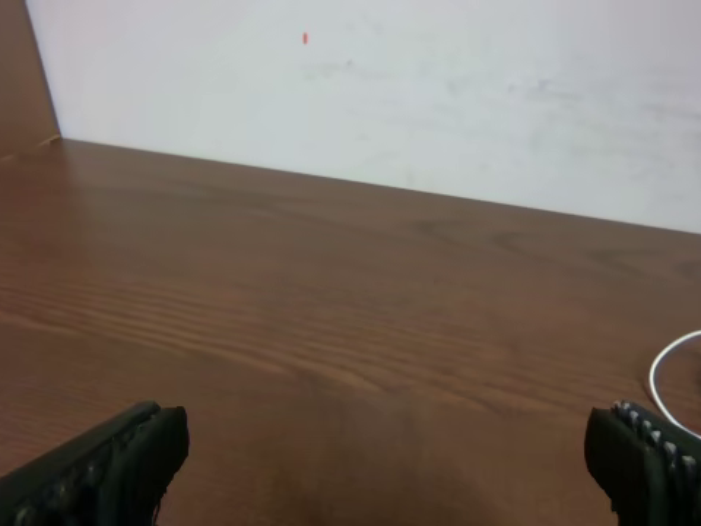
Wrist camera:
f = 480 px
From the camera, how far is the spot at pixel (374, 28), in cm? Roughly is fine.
52 centimetres

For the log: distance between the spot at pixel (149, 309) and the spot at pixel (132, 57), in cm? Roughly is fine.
38 centimetres

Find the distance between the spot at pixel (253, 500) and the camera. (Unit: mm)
252 millimetres

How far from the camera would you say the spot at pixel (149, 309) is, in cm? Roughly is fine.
38 centimetres

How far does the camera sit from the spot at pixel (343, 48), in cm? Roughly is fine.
54 centimetres

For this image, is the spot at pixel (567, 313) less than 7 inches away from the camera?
no

